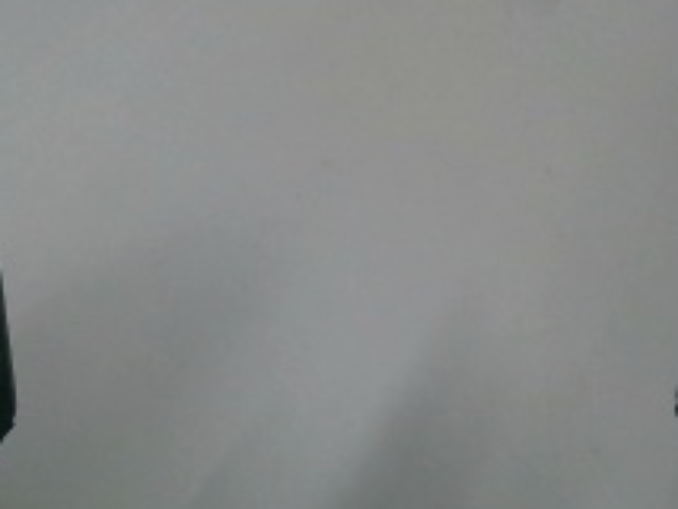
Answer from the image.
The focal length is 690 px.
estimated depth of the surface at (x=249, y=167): 20.1 cm
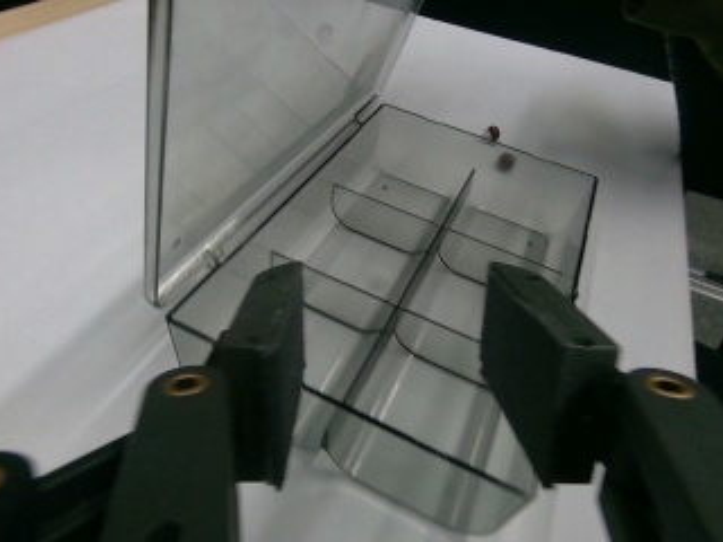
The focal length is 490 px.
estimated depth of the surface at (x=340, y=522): 16.5 cm
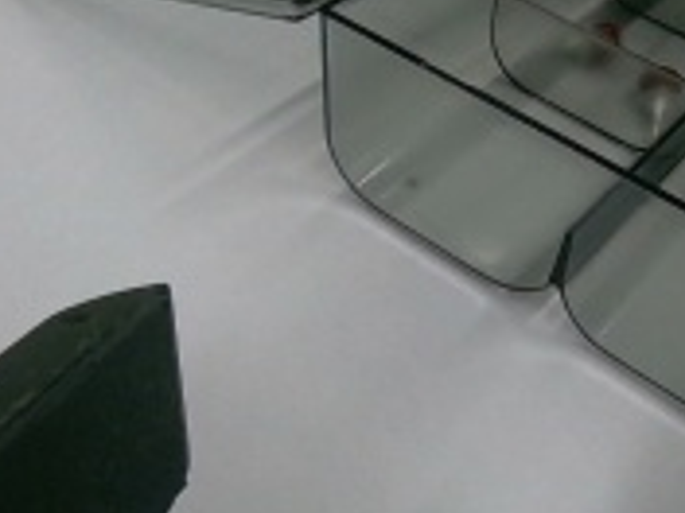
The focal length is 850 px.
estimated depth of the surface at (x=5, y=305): 17.6 cm
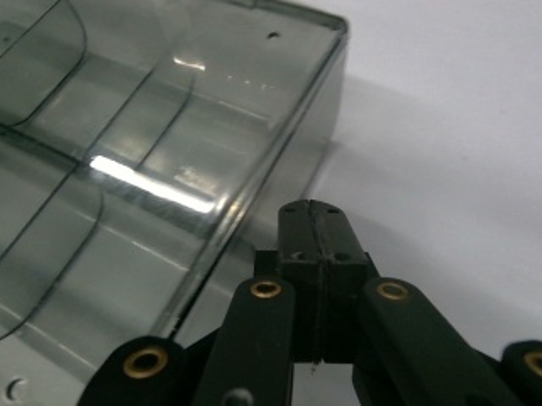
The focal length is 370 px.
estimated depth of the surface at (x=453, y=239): 11.8 cm
